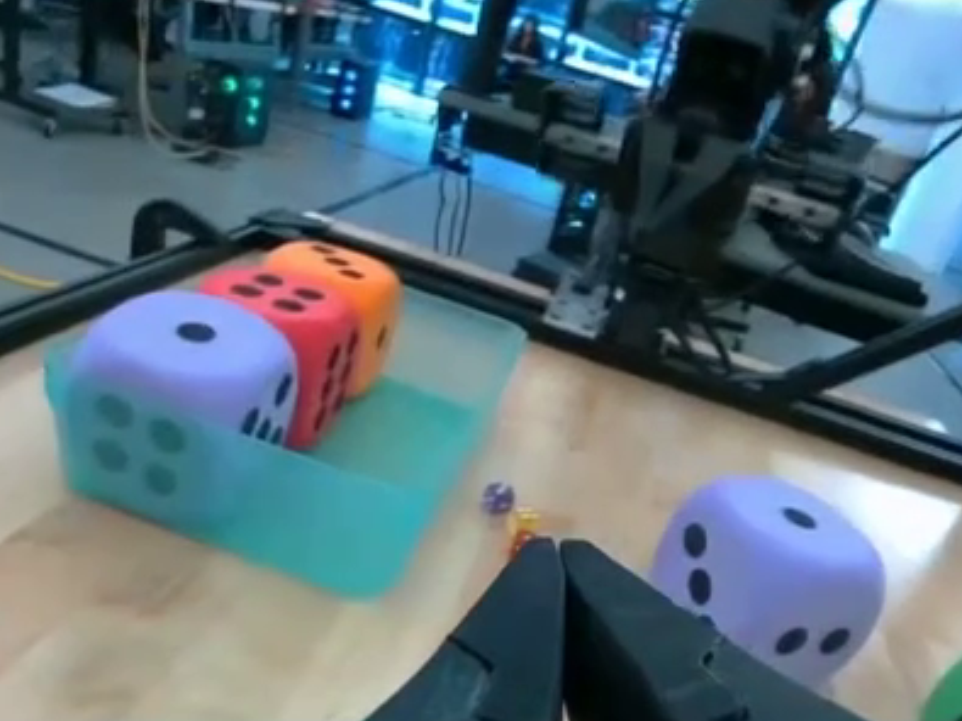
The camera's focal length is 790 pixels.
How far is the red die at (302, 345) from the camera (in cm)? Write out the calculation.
Actual size ≈ 9.1 cm
Edges: (258, 267), (338, 410)
Apparent size = sqrt((338 - 258)^2 + (410 - 267)^2) = 164 px
Distance from the camera = focal length * actual size / apparent size = 790 * 9.1 / 164 = 43.8 cm
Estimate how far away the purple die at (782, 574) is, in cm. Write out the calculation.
Actual size ≈ 10.0 cm
Edges: (680, 506), (868, 632)
Apparent size = sqrt((868 - 680)^2 + (632 - 506)^2) = 226 px
Distance from the camera = focal length * actual size / apparent size = 790 * 10.0 / 226 = 35.0 cm
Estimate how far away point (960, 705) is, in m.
0.330
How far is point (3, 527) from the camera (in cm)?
33.3
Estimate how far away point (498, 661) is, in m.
0.070
